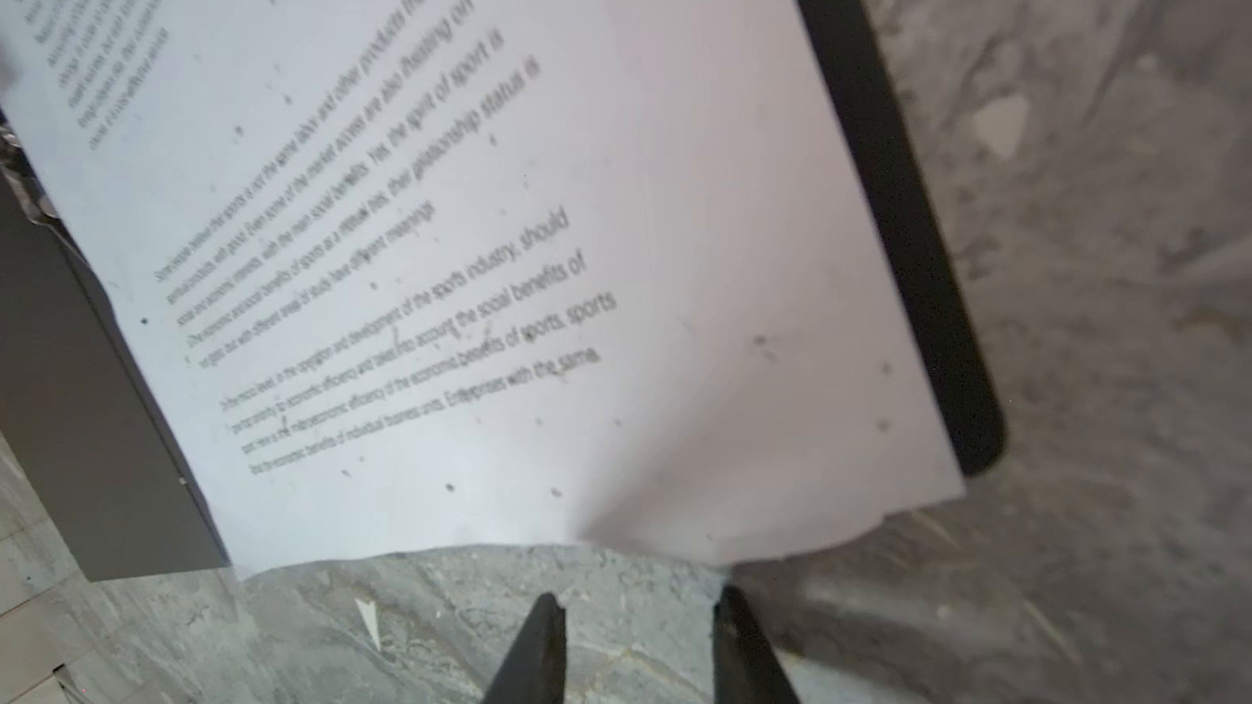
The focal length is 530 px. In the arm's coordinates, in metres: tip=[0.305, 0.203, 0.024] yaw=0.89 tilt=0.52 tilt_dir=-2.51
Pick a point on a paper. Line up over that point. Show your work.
Paper: at (421, 110)
Going straight down, the gripper lands at: (652, 581)
Offset right in the picture ≈ -0.039 m
Offset up in the picture ≈ 0.080 m
Picture right, in the arm's axes = (cos(yaw), sin(yaw)) = (cos(0.89), sin(0.89)) = (0.629, 0.777)
Picture up, in the arm's axes = (-sin(yaw), cos(yaw)) = (-0.777, 0.629)
Move = offset right × picture right + offset up × picture up = -0.039 × (0.629, 0.777) + 0.080 × (-0.777, 0.629) = (-0.087, 0.020) m
New position = tip + move = (0.305, 0.203) + (-0.087, 0.020) = (0.218, 0.223) m
Distance to move = √((-0.087)² + 0.020²) = 0.089 m
Lined up before the move (within 0.02 m)? 0.089 ≥ 0.02, so no
